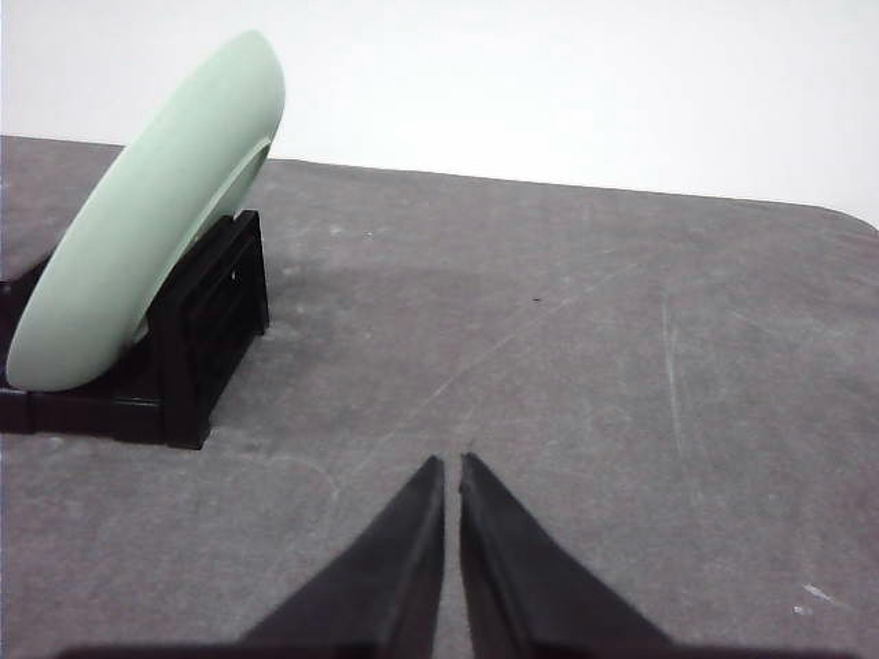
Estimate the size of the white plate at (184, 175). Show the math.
Actual size ≈ 17.3 cm
Opposite edges: (18, 387), (275, 58)
Size in the image = √((275 - 18)² + (387 - 58)²) = 417 px
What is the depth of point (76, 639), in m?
0.21
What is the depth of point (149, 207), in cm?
22.1
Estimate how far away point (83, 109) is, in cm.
67.7
